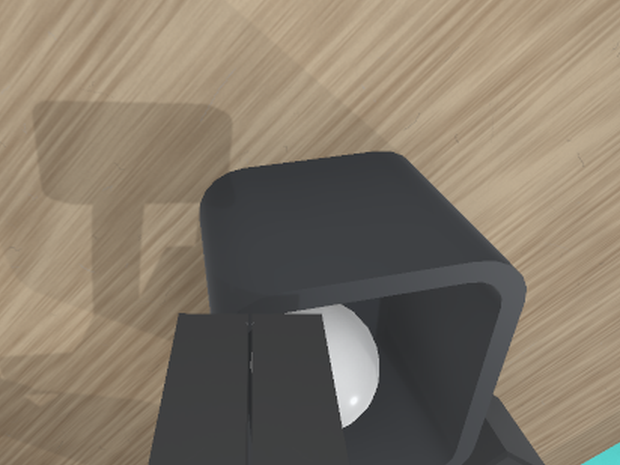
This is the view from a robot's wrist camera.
What's the sideways correction so the jaws line up with the bin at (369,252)? (Unit: centimetres) Roughly is fine. Answer in a sentence. Answer: I need to move sideways to line up with the bin, and the move is 3 centimetres to the right.
In the gripper frame, how far must I translate up or down so I'm aligned with the spot at (462,360)? (Unit: centimetres) Roughly is fine. Answer in a sentence. Answer: In the eye-in-hand camera, the up/down gap between the gripper's aim and the spot at (462,360) is 3 centimetres down.
if the hand moves 7.6 centimetres straight ahead, does it still fall short of the spot at (62,289)
Return a boolean. Answer: false
Do we move right or left to line up with the spot at (62,289)? Answer in a sentence. Answer: With respect to the fingers, the spot at (62,289) is located on the left.
left/right distance from the fingertips to the spot at (462,360)
(Unit: centimetres) Roughly is fine. Answer in a sentence. Answer: In the left-right direction, the spot at (462,360) is displaced from the claw by 6 centimetres to the right.
Quick one: depth of the bin? (Unit: centimetres) Roughly is fine. Answer in a sentence. Answer: From where the picture was taken, the bin is about 10 centimetres away.
